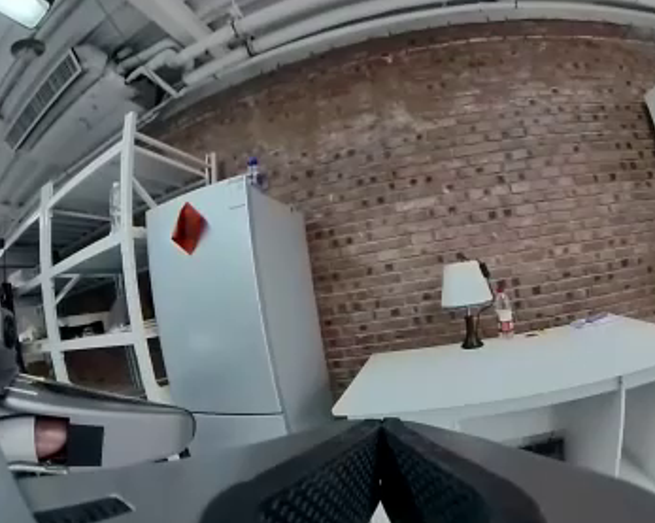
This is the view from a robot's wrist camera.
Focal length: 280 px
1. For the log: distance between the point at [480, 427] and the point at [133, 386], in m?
2.276 m.
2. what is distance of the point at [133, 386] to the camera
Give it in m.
1.855 m.
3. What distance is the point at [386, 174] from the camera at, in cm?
141.1 cm.
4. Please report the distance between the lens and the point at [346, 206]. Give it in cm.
147.6 cm.
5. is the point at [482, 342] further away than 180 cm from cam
No.
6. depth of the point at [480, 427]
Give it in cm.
103.4 cm.
